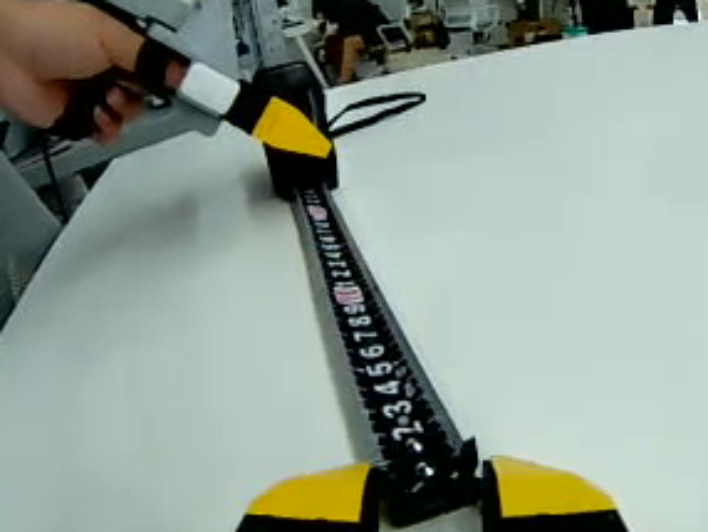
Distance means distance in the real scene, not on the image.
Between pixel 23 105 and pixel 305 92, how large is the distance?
0.184 meters

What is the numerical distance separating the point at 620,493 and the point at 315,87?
29.4 cm

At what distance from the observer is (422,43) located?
4.979 m

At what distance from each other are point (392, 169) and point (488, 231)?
126 millimetres

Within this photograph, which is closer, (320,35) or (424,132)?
(424,132)

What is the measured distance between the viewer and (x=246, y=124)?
0.992 ft

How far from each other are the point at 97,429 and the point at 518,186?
0.799 feet

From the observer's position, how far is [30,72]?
0.257 m

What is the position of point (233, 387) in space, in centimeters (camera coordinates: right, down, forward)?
(-4.5, 4.5, 18.7)

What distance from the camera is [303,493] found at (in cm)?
9.5

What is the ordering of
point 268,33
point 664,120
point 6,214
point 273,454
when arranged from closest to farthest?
1. point 273,454
2. point 664,120
3. point 6,214
4. point 268,33

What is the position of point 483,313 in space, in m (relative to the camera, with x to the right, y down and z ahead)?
(0.048, 0.018, 0.191)

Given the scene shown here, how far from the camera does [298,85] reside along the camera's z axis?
322 mm

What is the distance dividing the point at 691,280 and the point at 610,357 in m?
0.056

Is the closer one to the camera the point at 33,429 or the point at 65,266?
the point at 33,429

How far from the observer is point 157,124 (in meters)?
1.068

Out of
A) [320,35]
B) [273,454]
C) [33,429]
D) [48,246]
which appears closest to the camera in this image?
[273,454]

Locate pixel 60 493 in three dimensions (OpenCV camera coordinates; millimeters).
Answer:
(-104, 80, 149)

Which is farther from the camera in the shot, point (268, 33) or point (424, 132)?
point (268, 33)

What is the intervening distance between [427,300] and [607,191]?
4.94 inches

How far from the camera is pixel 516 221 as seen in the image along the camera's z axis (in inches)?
9.73

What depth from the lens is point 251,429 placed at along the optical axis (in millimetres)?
165

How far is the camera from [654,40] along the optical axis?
650 mm
